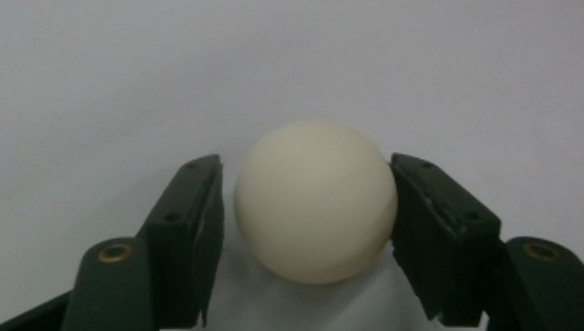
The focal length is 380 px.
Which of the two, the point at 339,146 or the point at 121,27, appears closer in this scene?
the point at 339,146

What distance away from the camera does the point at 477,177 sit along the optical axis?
12.9 cm

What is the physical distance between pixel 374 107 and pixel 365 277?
0.06 meters

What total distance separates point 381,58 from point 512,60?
0.06 meters

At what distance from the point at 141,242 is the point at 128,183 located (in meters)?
0.06

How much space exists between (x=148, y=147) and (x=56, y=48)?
0.195 feet

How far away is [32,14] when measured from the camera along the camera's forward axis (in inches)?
5.68

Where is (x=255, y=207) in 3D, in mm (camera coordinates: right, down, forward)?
(-7, 8, 74)

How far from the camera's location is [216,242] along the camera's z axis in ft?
0.27

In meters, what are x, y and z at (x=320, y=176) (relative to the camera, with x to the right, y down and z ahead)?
(0.005, 0.002, 0.072)

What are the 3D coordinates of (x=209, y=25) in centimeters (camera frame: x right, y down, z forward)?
(-3.3, -5.7, 15.1)

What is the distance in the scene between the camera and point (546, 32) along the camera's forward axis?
0.554ft

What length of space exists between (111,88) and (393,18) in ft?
0.39

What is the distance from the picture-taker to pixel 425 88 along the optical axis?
14.6cm

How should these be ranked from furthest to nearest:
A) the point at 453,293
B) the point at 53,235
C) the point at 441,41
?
1. the point at 441,41
2. the point at 53,235
3. the point at 453,293

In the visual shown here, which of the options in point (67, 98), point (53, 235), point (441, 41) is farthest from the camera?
point (441, 41)

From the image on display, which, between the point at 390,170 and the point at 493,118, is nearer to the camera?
the point at 390,170

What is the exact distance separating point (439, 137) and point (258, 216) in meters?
0.09

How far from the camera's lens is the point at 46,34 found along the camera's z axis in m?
0.14

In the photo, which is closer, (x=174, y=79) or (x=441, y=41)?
(x=174, y=79)

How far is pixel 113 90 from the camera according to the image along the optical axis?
0.429 feet

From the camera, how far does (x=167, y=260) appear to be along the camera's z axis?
65mm

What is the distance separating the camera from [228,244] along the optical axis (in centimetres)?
10.9
